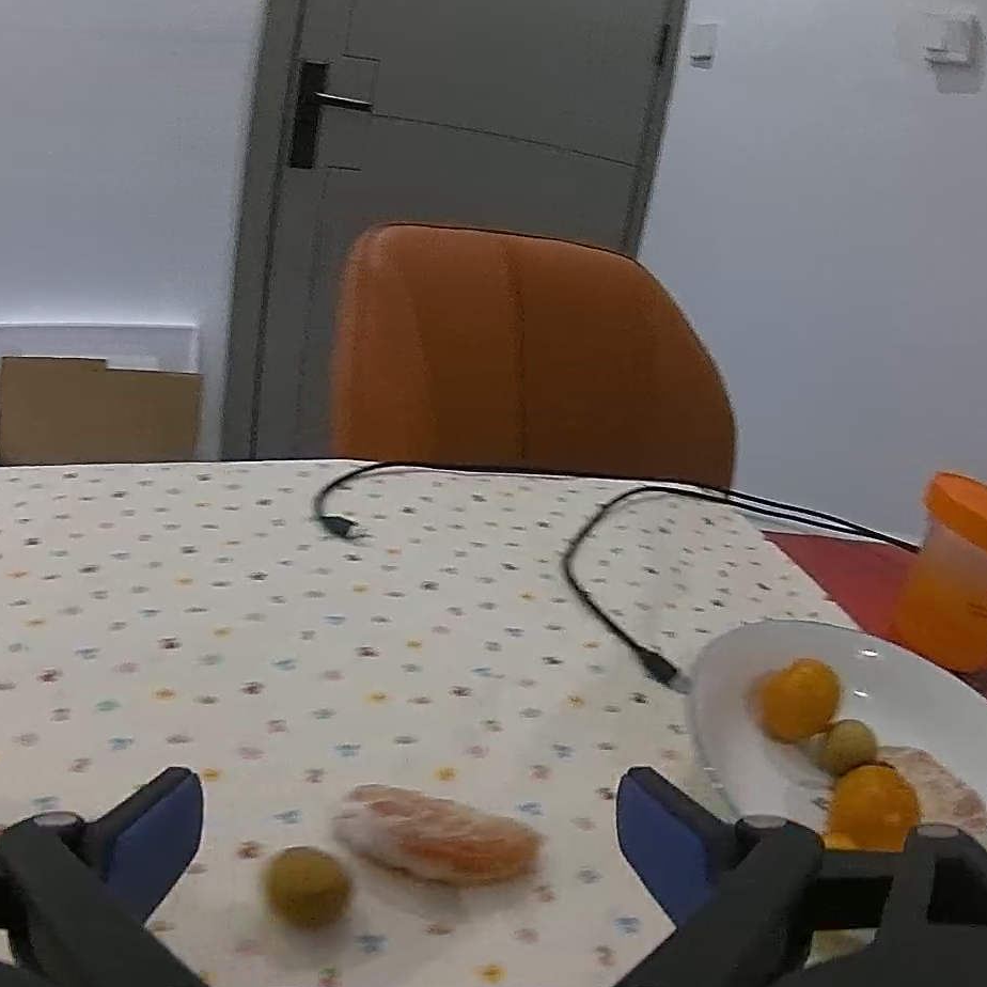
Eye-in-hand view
Prompt: In Hebrew reading order, which of the small yellow-green fruit @ x=306, y=878 or the small orange fruit @ x=798, y=700 would be read first?
Response: the small orange fruit

Prompt: A guess about which side of the small yellow-green fruit @ x=306, y=878 the small orange fruit @ x=798, y=700 is on turned out correct. Which side was guessed, right or left?
Response: right

Prompt: If paint floods the photo upward from the bottom, does the small orange fruit @ x=798, y=700 stay clear of it longer than the small yellow-green fruit @ x=306, y=878?
Response: yes

